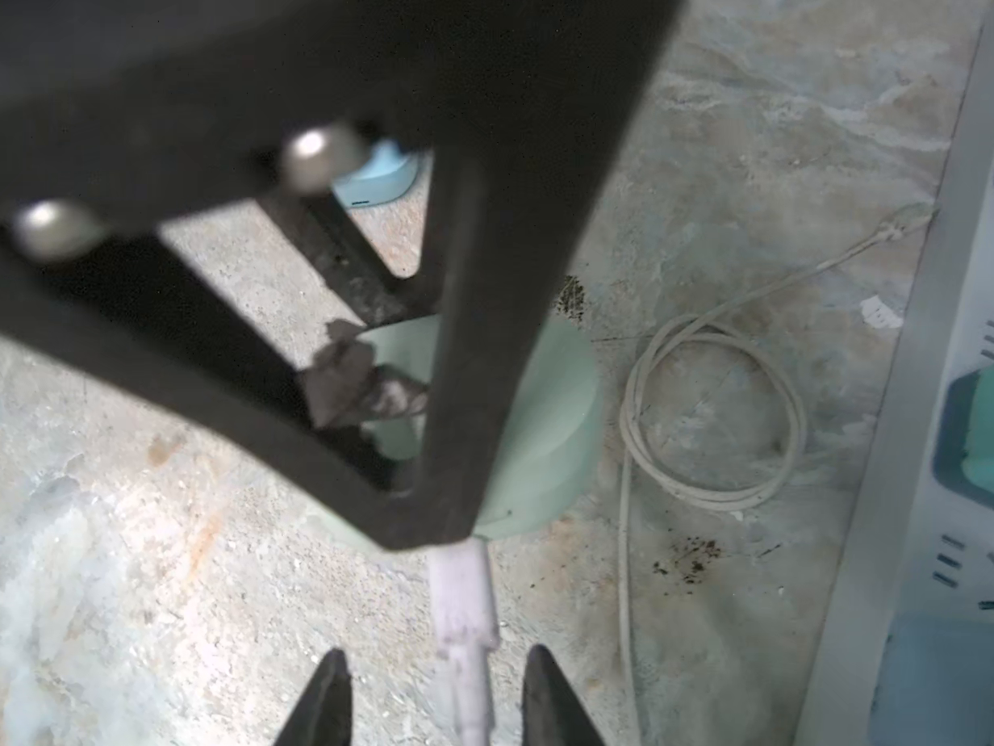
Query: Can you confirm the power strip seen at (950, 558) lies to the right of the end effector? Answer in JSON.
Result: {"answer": true}
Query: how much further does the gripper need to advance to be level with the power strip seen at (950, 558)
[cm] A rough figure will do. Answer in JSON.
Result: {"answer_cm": 7}
